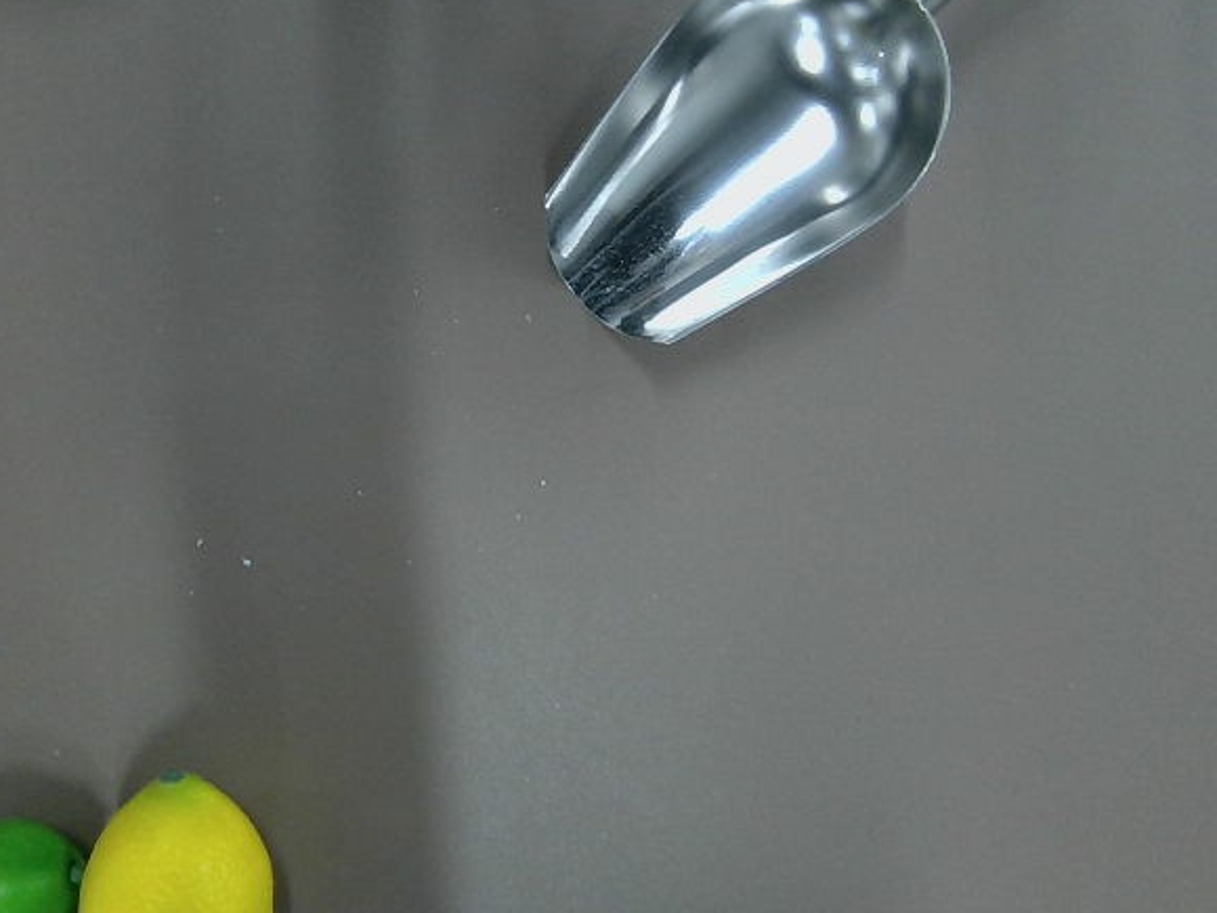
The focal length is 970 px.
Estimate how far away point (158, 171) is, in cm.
36.7
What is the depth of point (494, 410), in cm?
37.2
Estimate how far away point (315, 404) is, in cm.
37.2
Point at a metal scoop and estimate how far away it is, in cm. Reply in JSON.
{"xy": [781, 120], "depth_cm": 34.4}
